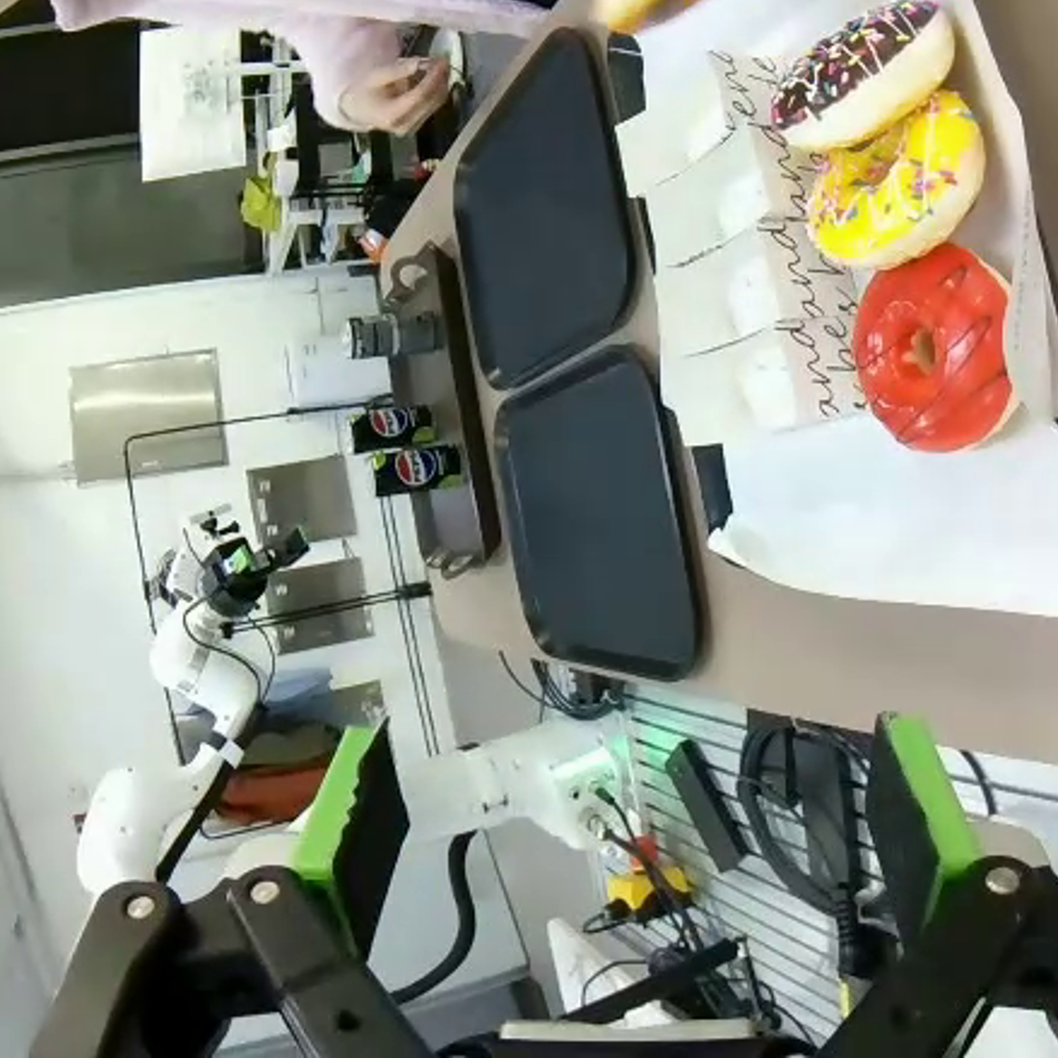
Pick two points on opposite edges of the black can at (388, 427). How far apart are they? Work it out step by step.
Real span ~ 10.4 cm
Edges: (353, 433), (431, 421)
Apparent span = sqrt((431 - 353)**2 + (433 - 421)**2) = 79 px
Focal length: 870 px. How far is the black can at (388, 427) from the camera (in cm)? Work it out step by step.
Distance from the camera = focal length * real span / apparent span = 870 * 10.4 / 79 = 114.5 cm
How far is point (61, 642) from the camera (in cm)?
310.5
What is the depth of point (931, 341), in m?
0.361
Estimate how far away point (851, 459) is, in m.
0.455
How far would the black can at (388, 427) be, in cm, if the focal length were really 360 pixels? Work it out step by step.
Distance from the camera = focal length * real span / apparent span = 360 * 10.4 / 79 = 47.4 cm
